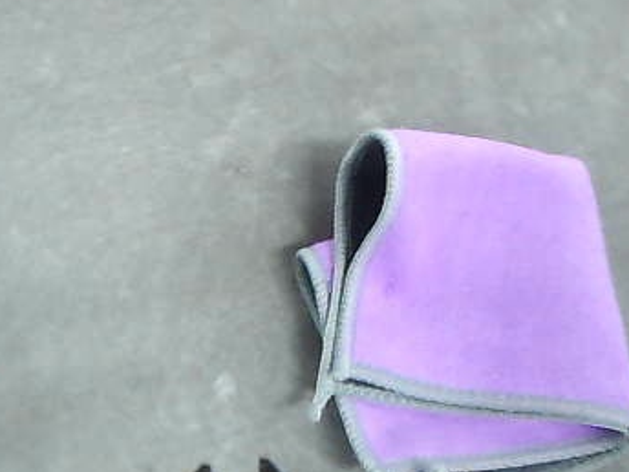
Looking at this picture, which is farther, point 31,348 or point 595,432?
point 595,432

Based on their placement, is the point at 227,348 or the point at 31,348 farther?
the point at 227,348

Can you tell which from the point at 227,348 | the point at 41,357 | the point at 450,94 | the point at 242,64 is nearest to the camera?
the point at 41,357

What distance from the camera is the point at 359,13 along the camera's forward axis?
41.3 centimetres

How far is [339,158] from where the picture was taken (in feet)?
1.24

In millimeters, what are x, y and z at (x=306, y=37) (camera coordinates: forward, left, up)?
(400, 4, 93)

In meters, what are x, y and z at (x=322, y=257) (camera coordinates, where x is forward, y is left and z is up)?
(0.335, -0.003, -0.008)

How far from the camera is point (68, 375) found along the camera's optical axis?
30.8cm

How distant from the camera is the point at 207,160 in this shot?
36.0cm

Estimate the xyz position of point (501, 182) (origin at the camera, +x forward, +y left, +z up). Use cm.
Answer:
(35.4, -7.6, 2.2)

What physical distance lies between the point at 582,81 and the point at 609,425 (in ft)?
0.60

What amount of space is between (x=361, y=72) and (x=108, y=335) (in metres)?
0.17

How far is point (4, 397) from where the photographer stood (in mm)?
298

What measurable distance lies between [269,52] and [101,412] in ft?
0.60

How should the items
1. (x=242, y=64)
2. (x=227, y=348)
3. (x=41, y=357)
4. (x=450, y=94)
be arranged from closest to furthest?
(x=41, y=357)
(x=227, y=348)
(x=242, y=64)
(x=450, y=94)

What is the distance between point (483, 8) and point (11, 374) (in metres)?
0.29

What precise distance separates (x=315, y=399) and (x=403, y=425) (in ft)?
0.12

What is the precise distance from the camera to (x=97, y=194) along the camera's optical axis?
0.34 meters

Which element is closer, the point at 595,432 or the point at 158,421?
the point at 158,421

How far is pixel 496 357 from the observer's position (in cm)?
34.1

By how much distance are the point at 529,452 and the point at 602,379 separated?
0.133 feet

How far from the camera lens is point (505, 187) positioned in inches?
13.96

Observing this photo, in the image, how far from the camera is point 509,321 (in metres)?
0.35
